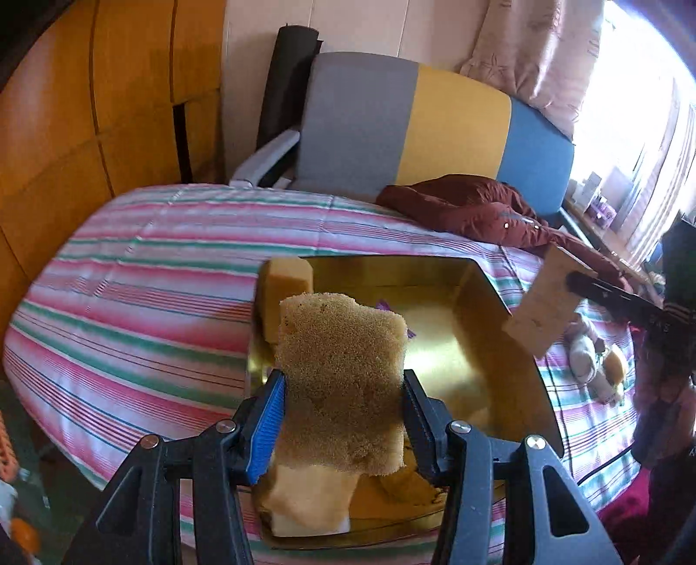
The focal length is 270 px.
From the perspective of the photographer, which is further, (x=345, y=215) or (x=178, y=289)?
(x=345, y=215)

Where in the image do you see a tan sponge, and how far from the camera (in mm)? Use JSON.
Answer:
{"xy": [342, 383], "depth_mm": 110}

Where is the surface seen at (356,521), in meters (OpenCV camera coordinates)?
(0.012, 0.182, 0.169)

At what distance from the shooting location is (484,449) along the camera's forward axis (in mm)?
61

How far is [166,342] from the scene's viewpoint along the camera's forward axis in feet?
0.834

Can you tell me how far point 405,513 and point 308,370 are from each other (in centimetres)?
18.1

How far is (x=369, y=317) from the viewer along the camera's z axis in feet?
0.389

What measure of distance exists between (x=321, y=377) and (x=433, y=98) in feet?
3.259

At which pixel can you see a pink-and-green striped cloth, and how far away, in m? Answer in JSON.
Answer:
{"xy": [152, 270], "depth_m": 0.318}

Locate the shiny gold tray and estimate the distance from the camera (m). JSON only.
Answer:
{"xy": [478, 304], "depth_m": 0.319}

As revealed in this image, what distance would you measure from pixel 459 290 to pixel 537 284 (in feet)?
0.534

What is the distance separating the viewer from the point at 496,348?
0.284m

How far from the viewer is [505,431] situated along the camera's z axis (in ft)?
0.757

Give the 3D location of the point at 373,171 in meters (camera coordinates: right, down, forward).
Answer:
(0.113, -0.479, 0.880)

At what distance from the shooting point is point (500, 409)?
248mm

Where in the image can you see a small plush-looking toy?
(587, 352)

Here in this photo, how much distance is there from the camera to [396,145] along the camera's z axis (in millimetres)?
807

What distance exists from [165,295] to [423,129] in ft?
2.987

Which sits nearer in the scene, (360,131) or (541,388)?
(541,388)

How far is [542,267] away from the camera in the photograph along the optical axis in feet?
0.596

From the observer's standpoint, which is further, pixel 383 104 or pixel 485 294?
pixel 383 104
